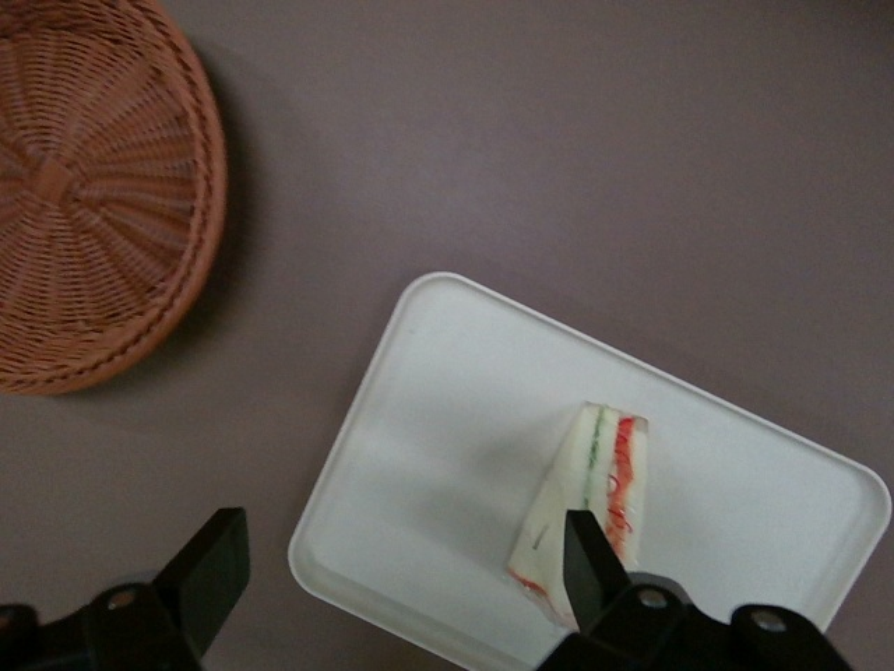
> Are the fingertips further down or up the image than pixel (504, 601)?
up
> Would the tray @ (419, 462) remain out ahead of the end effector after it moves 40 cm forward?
no
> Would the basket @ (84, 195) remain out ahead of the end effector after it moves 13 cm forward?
yes
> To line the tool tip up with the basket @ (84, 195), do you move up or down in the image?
up
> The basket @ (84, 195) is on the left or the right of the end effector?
left
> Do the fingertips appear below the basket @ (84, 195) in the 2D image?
yes
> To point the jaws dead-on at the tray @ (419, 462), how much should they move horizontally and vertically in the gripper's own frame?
left by 1.0 cm, then down by 7.6 cm
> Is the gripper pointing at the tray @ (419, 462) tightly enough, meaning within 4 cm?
no
